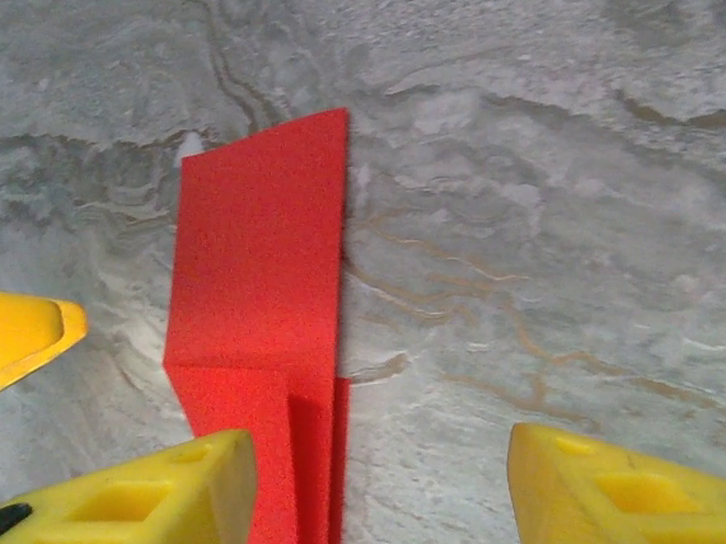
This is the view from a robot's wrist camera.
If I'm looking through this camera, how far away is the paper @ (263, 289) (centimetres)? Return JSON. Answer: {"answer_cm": 20.1}
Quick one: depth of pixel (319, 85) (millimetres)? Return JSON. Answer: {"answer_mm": 206}
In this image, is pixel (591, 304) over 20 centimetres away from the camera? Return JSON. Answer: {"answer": false}
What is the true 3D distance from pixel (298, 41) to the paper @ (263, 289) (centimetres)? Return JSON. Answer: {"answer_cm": 11.0}
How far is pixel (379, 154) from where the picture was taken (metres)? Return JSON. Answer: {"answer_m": 0.184}
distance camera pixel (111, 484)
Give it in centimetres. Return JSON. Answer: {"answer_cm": 7.3}
